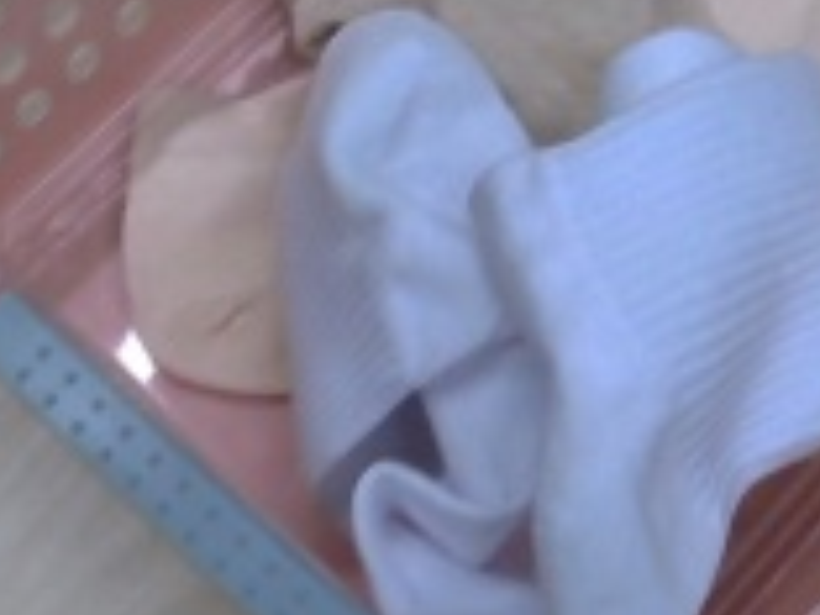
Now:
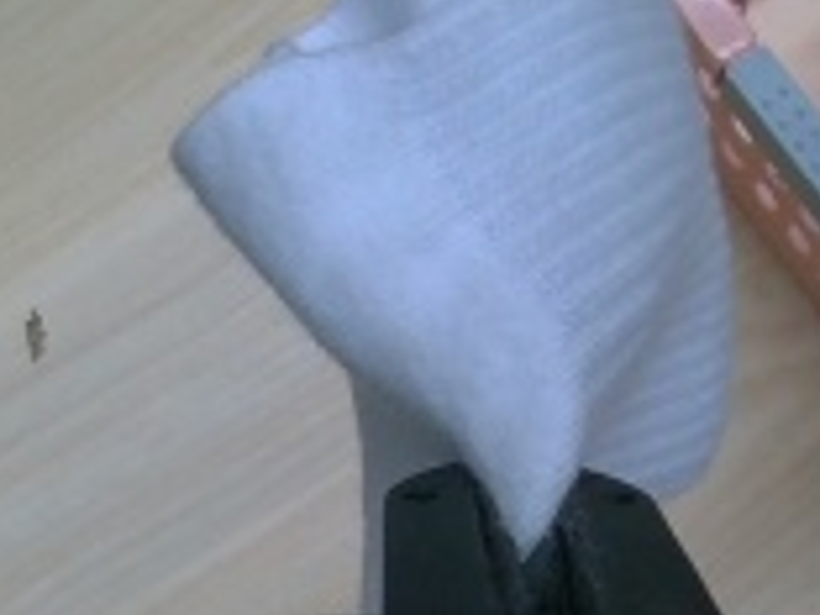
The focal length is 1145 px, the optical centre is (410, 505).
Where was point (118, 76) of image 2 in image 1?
out of view
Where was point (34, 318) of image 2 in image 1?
out of view
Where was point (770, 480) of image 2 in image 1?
out of view
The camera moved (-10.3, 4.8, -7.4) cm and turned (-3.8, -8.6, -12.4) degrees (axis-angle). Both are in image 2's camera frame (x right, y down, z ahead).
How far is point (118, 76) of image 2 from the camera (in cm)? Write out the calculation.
Match in image 1: out of view, so can't triangulate
Estimated depth: about 35.7 cm
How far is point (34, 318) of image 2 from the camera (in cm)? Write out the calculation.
Match in image 1: out of view, so can't triangulate
Estimated depth: about 34.9 cm
